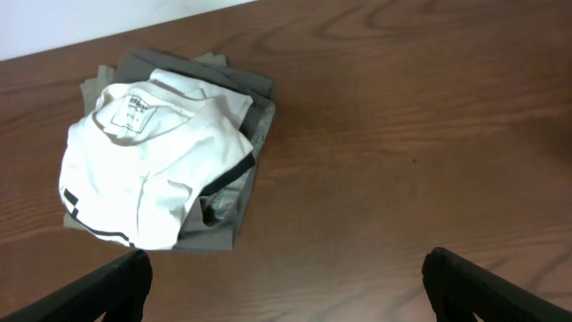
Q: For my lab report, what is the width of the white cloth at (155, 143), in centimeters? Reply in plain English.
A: Width-wise, the white cloth at (155, 143) comes in at 21.3 cm.
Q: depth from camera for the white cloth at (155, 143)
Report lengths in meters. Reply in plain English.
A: The white cloth at (155, 143) appears at a camera distance of 0.321 m.
